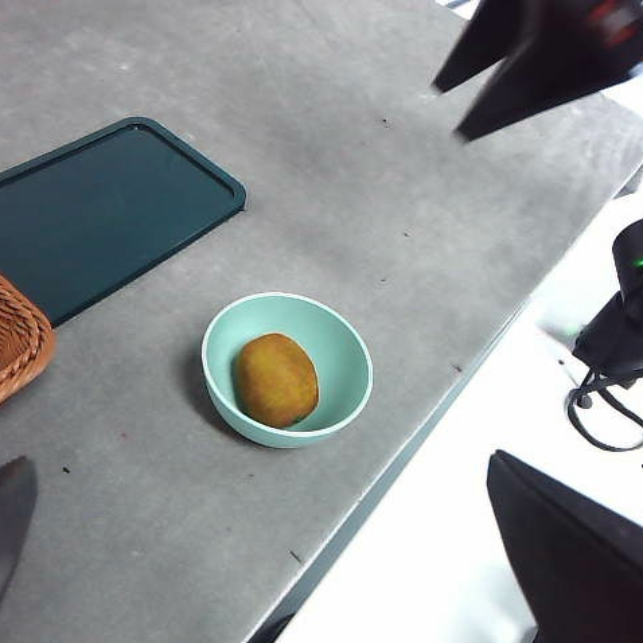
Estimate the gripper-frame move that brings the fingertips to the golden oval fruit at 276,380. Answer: 0.7 centimetres right, 11.3 centimetres down, 27.6 centimetres forward.
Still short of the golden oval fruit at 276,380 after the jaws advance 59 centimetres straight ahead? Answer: No.
